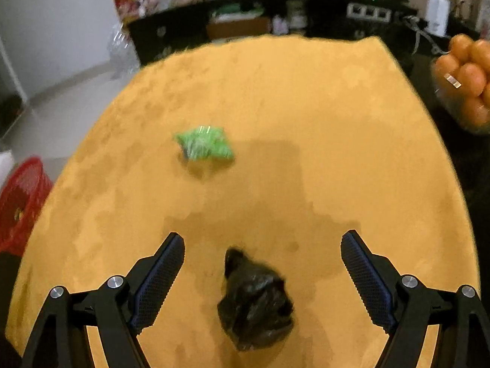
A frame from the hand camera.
Q: Is the green packet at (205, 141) narrow enough for a 1 inch grip?
1. No
2. Yes
A: 1.
Q: Relative to where the cloth at (336, 144) is, is the black plastic bag at (255, 308) farther from the lens or closer to it?
1. closer
2. farther
A: 1.
Q: I need the cloth at (336, 144) at the black plastic bag at (255, 308). Do I move it left or right in the picture?
1. left
2. right
A: 1.
Q: What should the robot do to move the cloth at (336, 144) to where the green packet at (205, 141) is? Give the distances along the camera's left/right, up/down and forward/back.
1. 5.5 inches left, 0.1 inches up, 0.1 inches back
2. 5.5 inches right, 0.1 inches up, 0.1 inches back
A: 1.
Q: is the black plastic bag at (255, 308) down or up from the green packet in the frame
1. up
2. down
A: 2.
